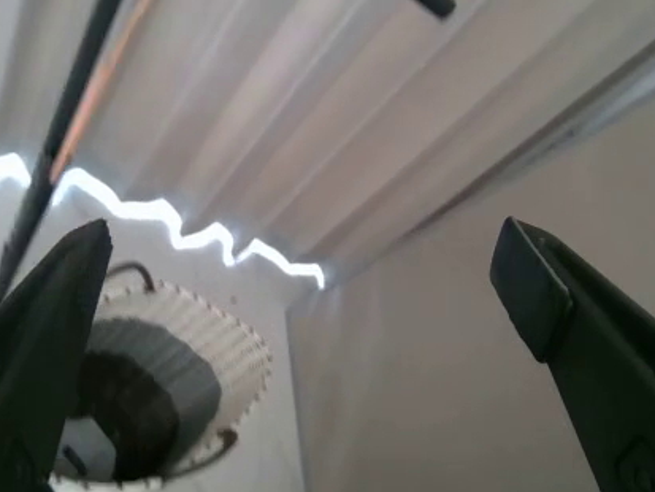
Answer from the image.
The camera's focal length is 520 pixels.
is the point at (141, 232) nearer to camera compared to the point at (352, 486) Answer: Nope
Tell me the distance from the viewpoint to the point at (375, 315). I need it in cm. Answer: 148
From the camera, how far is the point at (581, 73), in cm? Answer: 134
